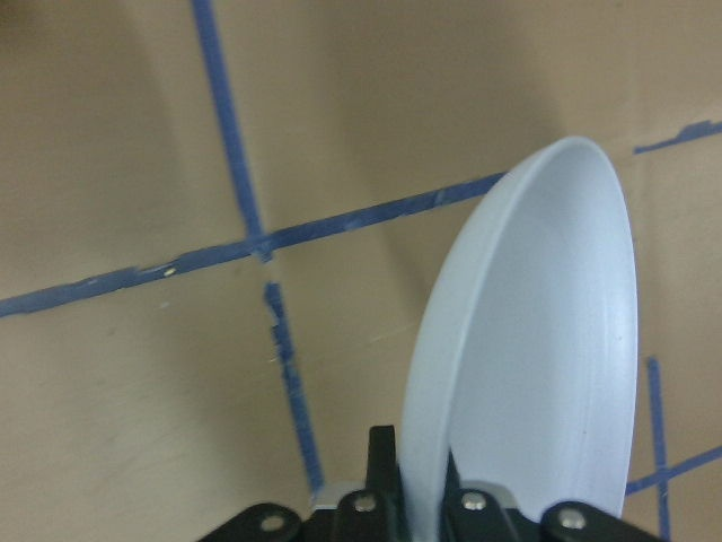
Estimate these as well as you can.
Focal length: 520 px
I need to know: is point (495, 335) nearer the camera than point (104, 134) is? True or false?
True.
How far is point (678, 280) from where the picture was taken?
Around 35.3 cm.
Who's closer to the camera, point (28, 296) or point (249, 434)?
Point (28, 296).
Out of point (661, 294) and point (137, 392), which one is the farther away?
Point (661, 294).
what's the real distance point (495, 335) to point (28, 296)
Around 22.8 cm.
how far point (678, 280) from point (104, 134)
Around 36.1 cm.
